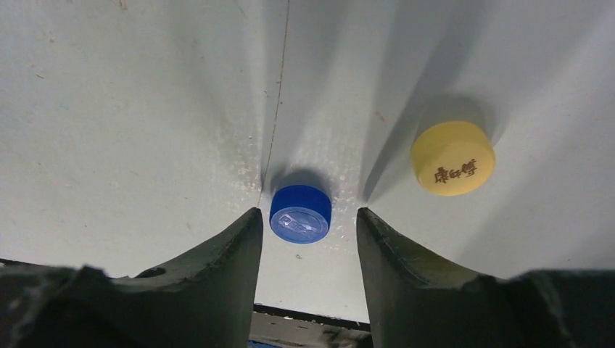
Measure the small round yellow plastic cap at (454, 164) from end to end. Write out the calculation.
Physical size ~ 3.1 cm
Opposite edges: (441, 122), (464, 193)
Size in the image = sqrt((464 - 441)**2 + (193 - 122)**2) = 75 px
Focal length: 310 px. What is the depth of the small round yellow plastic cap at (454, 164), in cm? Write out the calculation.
Distance from the camera = focal length * physical size / size in the image = 310 * 3.1 / 75 = 12.8 cm
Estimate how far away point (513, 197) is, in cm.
14.2
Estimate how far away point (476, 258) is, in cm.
17.4
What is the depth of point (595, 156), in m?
0.124
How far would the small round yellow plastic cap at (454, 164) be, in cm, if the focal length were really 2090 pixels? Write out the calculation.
Distance from the camera = focal length * physical size / size in the image = 2090 * 3.1 / 75 = 86.4 cm
